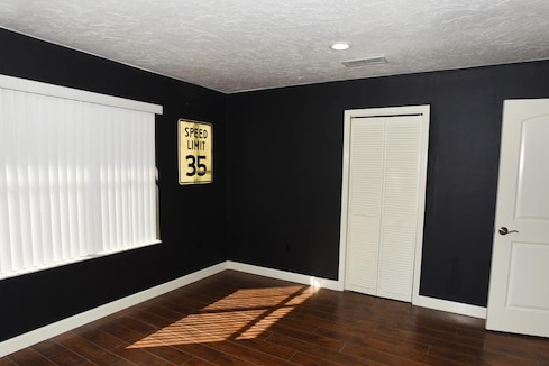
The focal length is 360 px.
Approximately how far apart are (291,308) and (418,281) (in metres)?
1.44

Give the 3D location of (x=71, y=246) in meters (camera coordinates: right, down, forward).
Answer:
(-1.85, 0.58, 3.19)

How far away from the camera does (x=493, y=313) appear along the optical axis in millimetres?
3401

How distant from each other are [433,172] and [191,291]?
3.07 meters

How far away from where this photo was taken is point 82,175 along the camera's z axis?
3265 millimetres

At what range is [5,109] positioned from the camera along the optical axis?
2.70 metres

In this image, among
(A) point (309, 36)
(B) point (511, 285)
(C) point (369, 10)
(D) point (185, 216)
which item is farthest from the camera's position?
(D) point (185, 216)

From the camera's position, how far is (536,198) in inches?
130

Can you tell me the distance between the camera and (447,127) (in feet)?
12.6

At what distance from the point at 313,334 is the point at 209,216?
227cm

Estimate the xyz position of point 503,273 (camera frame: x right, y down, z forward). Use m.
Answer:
(2.15, 0.85, 3.40)

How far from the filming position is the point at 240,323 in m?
3.40

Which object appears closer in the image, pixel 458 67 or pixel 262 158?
pixel 458 67

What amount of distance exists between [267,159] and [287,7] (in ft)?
8.94

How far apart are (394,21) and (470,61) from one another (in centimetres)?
139

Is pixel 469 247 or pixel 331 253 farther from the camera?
pixel 331 253

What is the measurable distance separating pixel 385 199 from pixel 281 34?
2291 millimetres

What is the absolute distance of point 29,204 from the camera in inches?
113

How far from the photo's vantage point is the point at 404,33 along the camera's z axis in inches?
108

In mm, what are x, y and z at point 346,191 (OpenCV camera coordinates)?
(862, 109, 4360)

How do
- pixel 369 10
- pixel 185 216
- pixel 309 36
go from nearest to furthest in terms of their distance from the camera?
pixel 369 10
pixel 309 36
pixel 185 216

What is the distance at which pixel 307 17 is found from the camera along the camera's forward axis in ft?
8.04

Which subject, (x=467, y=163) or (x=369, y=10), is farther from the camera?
(x=467, y=163)
